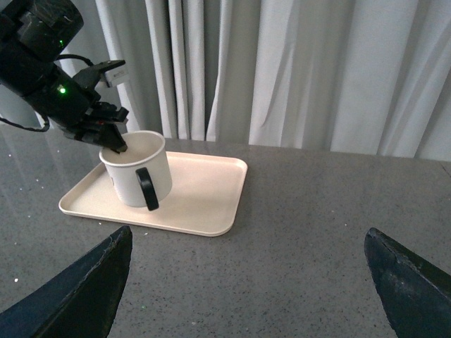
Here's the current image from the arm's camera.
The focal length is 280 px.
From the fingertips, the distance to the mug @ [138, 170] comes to 0.325 m.
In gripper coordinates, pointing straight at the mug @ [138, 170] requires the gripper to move down.
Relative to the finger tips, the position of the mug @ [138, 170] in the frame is higher.
